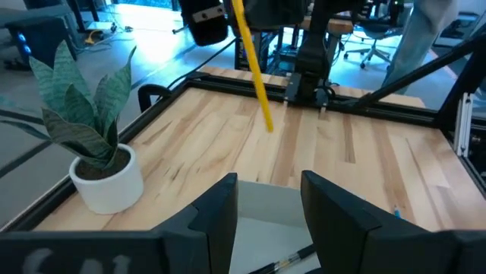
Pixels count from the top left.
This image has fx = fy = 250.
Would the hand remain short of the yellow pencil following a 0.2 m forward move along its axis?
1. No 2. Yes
1
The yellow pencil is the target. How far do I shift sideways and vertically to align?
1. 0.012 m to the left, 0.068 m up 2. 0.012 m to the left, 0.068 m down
1
